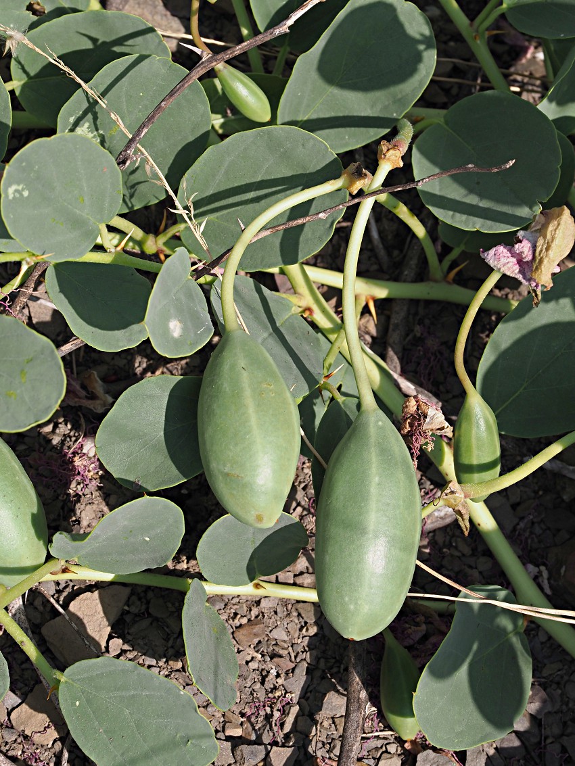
Which object has the greater depth, the thick green stem at (x=408, y=289) or the oval green fruit at (x=366, y=529)?
=> the thick green stem
What's the physical length of the oval green fruit at (x=366, y=529)?
=> 41 mm
I'm about to grab the round green leaf at (x=259, y=188). How wide is it?
=> 32 mm
width of the oval green fruit at (x=366, y=529)?
=> 18 mm
Before I do anything, I need to know how wide the small rock at (x=38, y=718) is.
=> 9 mm
what depth is the green stem at (x=187, y=582) at
=> 237 mm
How wide is the thick green stem at (x=408, y=289), for grasping purposes?
=> 3 mm
